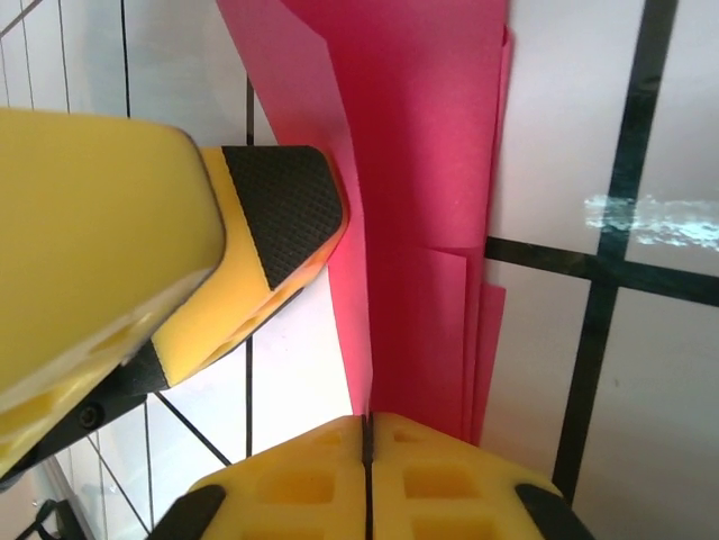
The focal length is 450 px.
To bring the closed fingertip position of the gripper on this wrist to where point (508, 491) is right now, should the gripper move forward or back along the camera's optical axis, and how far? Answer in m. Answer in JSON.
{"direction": "back", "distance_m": 0.032}

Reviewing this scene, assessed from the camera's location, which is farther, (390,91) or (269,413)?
(269,413)

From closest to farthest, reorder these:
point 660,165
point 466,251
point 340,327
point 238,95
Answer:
point 660,165, point 466,251, point 340,327, point 238,95

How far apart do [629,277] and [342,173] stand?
0.188 feet

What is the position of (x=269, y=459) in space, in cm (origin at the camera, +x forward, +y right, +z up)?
(7.1, -1.4, -3.0)

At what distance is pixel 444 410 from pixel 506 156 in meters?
0.05

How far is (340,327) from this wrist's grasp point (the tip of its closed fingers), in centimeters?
2.6

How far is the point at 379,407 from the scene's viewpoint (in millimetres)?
99

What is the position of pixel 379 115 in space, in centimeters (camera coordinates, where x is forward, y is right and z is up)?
(8.7, 0.4, 3.1)

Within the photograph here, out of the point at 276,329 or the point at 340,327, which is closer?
the point at 340,327

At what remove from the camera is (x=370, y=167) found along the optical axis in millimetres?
91

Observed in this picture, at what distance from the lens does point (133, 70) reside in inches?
7.25

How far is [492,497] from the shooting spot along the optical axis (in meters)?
0.06

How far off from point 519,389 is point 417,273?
2.8 cm

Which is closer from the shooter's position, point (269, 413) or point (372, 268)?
point (372, 268)

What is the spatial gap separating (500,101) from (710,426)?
0.06 metres

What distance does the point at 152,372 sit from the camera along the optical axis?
0.10 m

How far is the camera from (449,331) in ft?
0.28

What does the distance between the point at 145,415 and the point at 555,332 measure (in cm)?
22.3

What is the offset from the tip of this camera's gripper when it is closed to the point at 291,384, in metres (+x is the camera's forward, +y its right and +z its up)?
(0.038, -0.022, 0.002)

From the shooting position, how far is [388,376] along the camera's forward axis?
0.315 ft

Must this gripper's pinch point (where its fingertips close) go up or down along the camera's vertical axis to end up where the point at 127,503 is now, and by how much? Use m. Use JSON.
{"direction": "down", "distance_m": 0.111}

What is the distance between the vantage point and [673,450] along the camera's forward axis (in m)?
0.06

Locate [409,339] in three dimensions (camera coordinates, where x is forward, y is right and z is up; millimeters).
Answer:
(92, 10, -13)

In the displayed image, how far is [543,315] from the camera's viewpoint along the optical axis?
7.5 cm

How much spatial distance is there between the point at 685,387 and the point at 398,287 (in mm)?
50

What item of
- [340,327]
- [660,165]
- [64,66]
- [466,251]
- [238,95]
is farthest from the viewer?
[64,66]
